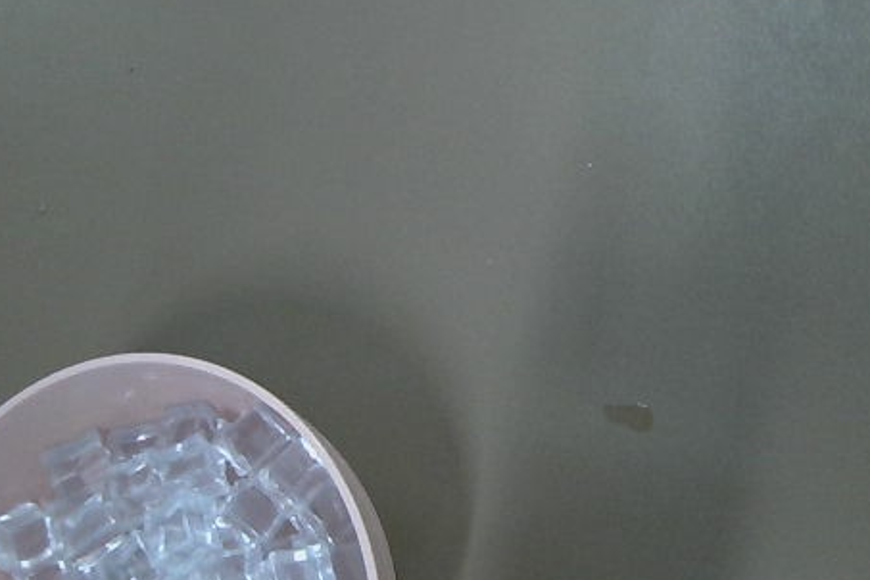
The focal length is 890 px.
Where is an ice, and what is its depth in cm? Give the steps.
Position in the image: (20, 534)
Edge pixels: (11, 511), (29, 566)
Size in the image = sqrt((29 - 11)^2 + (566 - 511)^2) = 58 px
Physical size ≈ 2.4 cm
Depth = focal length * physical size / size in the image = 890 * 2.4 / 58 = 36.8 cm
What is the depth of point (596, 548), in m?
0.373
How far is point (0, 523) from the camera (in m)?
0.367
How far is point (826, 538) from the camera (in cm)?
35.4
